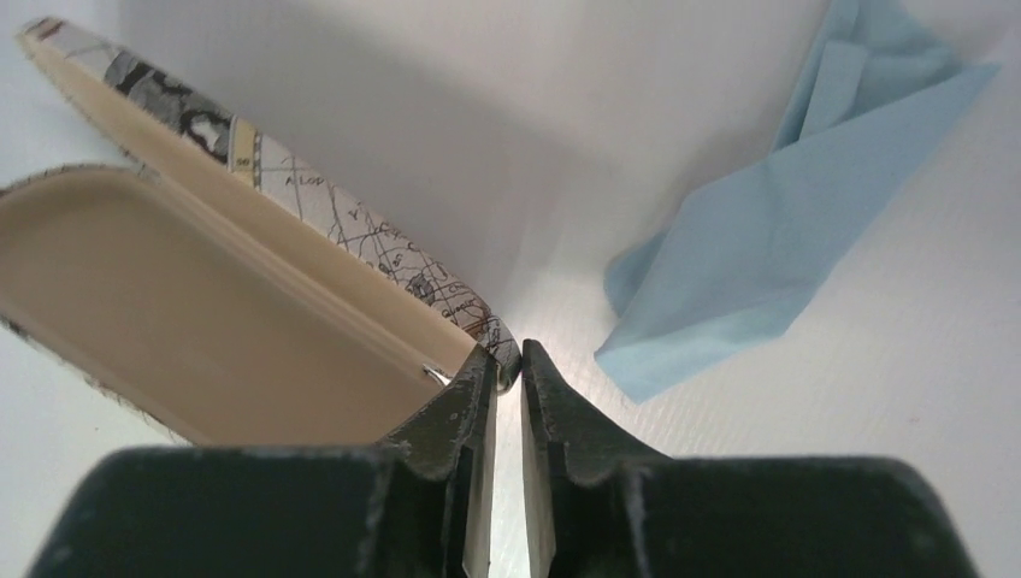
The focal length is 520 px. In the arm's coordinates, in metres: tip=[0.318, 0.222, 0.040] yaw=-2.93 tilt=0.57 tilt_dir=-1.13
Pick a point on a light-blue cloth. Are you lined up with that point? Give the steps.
Light-blue cloth: at (710, 289)
Going straight down, the gripper lands at: (522, 309)
Gap right in the image ≈ 0.057 m
Gap up in the image ≈ 0.016 m
Image right, in the arm's axes = (cos(yaw), sin(yaw)) = (cos(-2.93), sin(-2.93)) = (-0.978, -0.210)
Image up, in the arm's axes = (-sin(yaw), cos(yaw)) = (0.210, -0.978)
Move = gap right × image right + gap up × image up = 0.057 × (-0.978, -0.210) + 0.016 × (0.210, -0.978) = (-0.052, -0.028) m
Target = tip + move = (0.318, 0.222) + (-0.052, -0.028) = (0.266, 0.194) m
Length of the move = √((-0.052)² + (-0.028)²) = 0.059 m
Lined up (within 0.02 m)? 0.059 ≥ 0.02, so no
